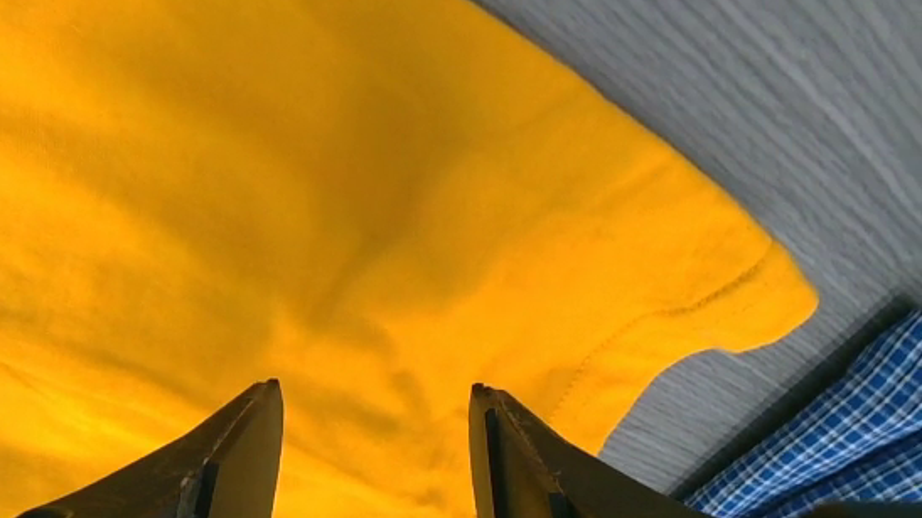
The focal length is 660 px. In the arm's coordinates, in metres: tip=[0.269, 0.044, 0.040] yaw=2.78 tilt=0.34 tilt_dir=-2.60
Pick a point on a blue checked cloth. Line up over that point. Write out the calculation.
Blue checked cloth: pixel (853, 447)
Where the gripper would land: (358, 336)
Offset right in the picture ≈ 0.158 m
Offset up in the picture ≈ -0.054 m
Picture right, in the arm's axes = (cos(yaw), sin(yaw)) = (cos(2.78), sin(2.78)) = (-0.935, 0.354)
Picture up, in the arm's axes = (-sin(yaw), cos(yaw)) = (-0.354, -0.935)
Move = offset right · picture right + offset up · picture up = 0.158 · (-0.935, 0.354) + (-0.054) · (-0.354, -0.935) = (-0.129, 0.106) m
Goal = tip + move = (0.269, 0.044) + (-0.129, 0.106) = (0.140, 0.150) m
Length of the move = √((-0.129)² + 0.106²) = 0.167 m
Lined up already (within 0.02 m)? 0.167 ≥ 0.02, so no
